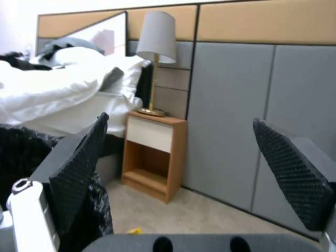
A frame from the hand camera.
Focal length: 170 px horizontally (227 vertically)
Let me check the distance from the lamp at (156,38) to point (52,19).
1. 163.4 cm
2. 20.2 cm
3. 81.5 cm
4. 40.6 cm
Answer:
1
Which of point (52,19) and point (275,33) is at the greater distance from the camera?
1. point (275,33)
2. point (52,19)
Answer:
2
What is the distance between the camera and the lamp at (156,38)?
1. 114.3 cm
2. 214.5 cm
3. 755.9 cm
4. 402.7 cm
Answer:
1
What's the additional depth of point (125,179) compared with point (74,100)?
1. 26.3 cm
2. 44.8 cm
3. 15.4 cm
Answer:
2
Is the gap between the camera and point (147,32) smaller than 150 cm?
1. Yes
2. No
Answer:
1
distance camera point (224,103)
1. 66.6 cm
2. 121.2 cm
Answer:
2
Can you tell how far point (285,51) is from the camera?
1. 105.4 cm
2. 49.3 cm
3. 481.4 cm
4. 225.2 cm
Answer:
1
